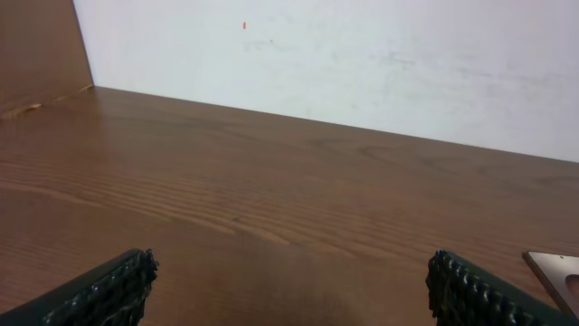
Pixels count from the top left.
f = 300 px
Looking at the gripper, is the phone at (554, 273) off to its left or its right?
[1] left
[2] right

2

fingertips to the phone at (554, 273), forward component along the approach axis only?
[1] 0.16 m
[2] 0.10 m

1

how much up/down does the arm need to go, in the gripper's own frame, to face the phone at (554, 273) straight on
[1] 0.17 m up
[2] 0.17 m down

2

